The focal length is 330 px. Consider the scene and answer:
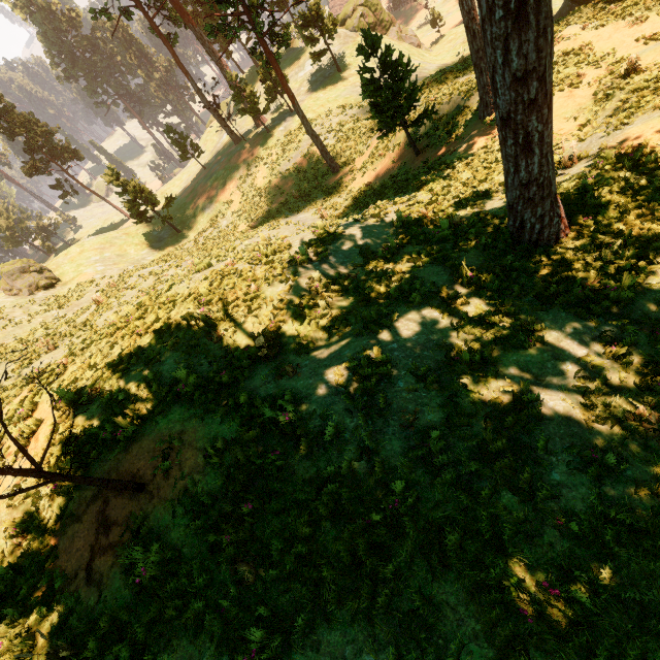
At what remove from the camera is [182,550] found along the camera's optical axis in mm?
5445

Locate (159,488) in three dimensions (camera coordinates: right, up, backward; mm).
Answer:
(-3198, -2966, -6184)

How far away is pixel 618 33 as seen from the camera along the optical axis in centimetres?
1380

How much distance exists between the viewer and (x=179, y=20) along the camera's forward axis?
34250 millimetres

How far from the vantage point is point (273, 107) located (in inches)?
1667

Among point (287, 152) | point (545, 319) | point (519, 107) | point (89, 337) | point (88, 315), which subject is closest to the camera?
point (519, 107)

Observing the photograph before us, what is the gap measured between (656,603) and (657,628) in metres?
0.26

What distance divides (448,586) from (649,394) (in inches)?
179

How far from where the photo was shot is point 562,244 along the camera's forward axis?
8000 millimetres

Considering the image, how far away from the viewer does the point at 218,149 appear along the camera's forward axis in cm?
4678

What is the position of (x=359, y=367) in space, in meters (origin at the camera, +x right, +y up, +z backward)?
(0.57, -0.73, -6.42)

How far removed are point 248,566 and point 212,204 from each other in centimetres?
3843

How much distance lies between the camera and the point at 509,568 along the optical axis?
4242 millimetres

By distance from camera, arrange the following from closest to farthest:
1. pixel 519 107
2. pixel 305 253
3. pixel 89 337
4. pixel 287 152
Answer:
1. pixel 519 107
2. pixel 305 253
3. pixel 89 337
4. pixel 287 152

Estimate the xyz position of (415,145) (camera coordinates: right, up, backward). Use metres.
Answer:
(4.68, 10.13, -18.16)

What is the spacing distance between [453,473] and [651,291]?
18.7 feet

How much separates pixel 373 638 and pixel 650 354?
647 centimetres

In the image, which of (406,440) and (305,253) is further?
(305,253)

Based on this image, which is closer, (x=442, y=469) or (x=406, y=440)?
(x=442, y=469)

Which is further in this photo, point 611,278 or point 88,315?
point 88,315

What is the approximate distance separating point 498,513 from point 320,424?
291 cm

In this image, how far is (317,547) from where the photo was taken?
486cm

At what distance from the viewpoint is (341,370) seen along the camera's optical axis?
21.1ft
